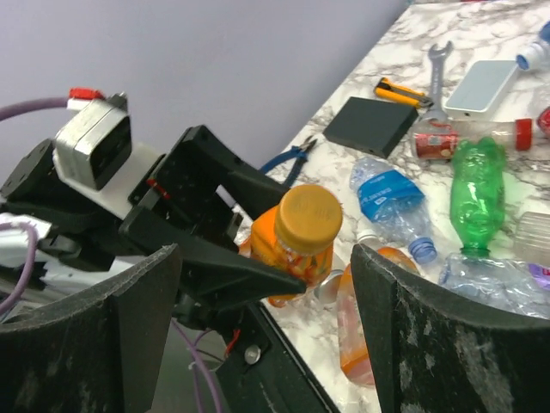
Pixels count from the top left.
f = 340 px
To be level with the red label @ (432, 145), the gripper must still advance 29.6 centimetres.
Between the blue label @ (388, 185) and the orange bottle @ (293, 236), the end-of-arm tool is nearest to the orange bottle.
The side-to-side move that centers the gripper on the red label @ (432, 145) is 22.9 centimetres right.
